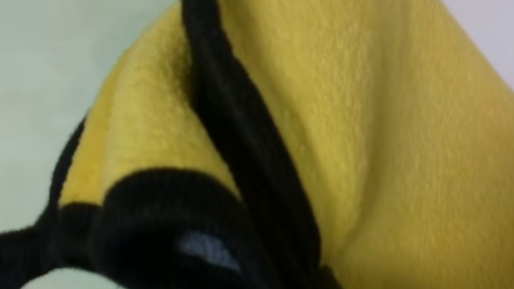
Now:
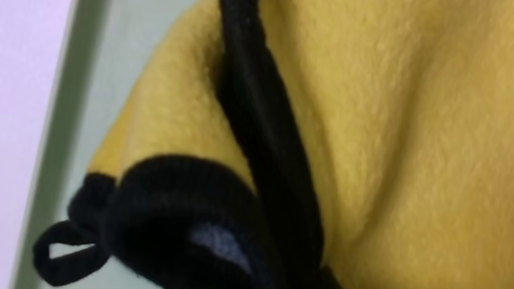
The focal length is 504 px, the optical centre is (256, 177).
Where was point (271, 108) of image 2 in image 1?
moved
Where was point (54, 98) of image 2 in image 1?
out of view
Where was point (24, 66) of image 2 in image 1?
out of view
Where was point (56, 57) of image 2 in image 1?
out of view
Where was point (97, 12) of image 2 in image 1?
out of view
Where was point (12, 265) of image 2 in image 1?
out of view
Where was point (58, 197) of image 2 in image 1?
out of view
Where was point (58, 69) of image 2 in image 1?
out of view
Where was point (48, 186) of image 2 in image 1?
out of view
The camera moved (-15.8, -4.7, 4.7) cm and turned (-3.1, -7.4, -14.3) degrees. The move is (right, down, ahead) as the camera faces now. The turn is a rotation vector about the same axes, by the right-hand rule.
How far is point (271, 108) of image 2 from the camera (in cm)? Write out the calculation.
Match in image 1: it moved, so can't triangulate
Depth by eye ≈ 10.8 cm
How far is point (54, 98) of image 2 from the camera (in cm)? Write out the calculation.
Match in image 1: out of view, so can't triangulate
Depth by eye ≈ 20.2 cm
